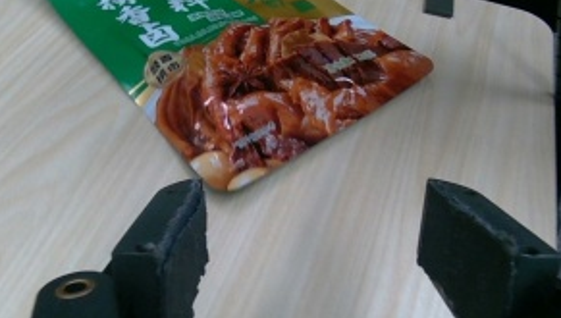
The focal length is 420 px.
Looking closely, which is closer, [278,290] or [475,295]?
[475,295]

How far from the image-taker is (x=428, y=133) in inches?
9.18

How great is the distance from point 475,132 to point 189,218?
201mm

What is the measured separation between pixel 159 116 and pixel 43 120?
0.061m

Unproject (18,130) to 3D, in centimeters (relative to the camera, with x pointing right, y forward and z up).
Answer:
(-13.6, 21.6, 1.5)

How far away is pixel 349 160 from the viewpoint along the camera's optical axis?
21.8 centimetres

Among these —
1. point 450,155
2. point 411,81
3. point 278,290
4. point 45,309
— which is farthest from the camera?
point 411,81

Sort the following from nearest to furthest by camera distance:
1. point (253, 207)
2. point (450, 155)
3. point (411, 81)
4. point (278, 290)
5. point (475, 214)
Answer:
1. point (475, 214)
2. point (278, 290)
3. point (253, 207)
4. point (450, 155)
5. point (411, 81)

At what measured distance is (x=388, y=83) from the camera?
0.248 metres

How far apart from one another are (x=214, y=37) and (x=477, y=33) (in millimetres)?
180

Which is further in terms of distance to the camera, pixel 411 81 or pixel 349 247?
pixel 411 81

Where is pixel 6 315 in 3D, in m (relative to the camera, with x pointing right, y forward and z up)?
(-0.108, 0.159, -0.061)

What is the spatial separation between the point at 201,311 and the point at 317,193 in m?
0.077

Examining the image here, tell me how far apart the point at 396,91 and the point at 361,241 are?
0.099 meters

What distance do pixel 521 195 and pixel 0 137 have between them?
0.876 ft

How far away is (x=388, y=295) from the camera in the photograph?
0.573ft

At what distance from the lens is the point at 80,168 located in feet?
0.669

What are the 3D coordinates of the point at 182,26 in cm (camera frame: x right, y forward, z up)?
(-6.0, 26.0, 8.1)

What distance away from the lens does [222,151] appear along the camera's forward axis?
206 mm

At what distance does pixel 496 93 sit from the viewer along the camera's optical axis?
258 millimetres

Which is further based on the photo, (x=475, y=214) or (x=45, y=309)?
(x=475, y=214)

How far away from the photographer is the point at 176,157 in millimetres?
212

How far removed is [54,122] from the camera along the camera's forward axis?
0.723ft
